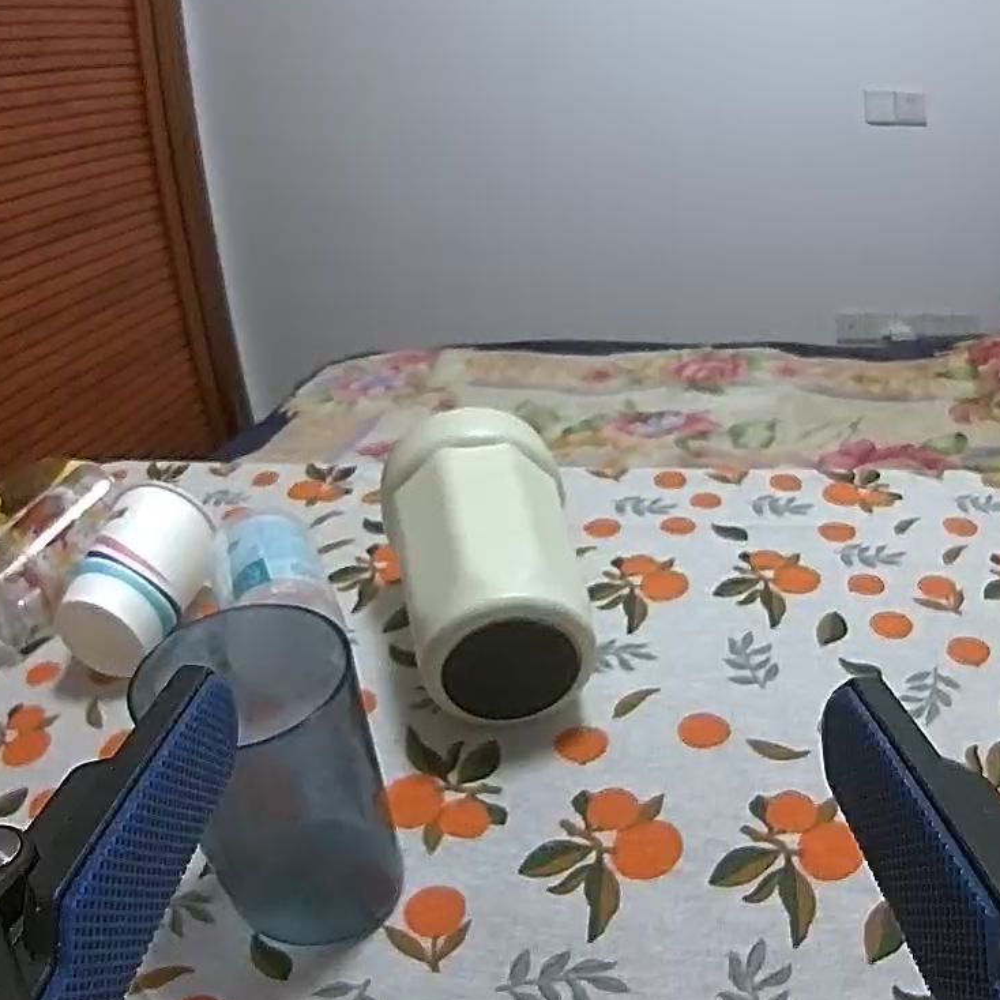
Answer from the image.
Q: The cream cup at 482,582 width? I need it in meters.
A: about 0.071 m
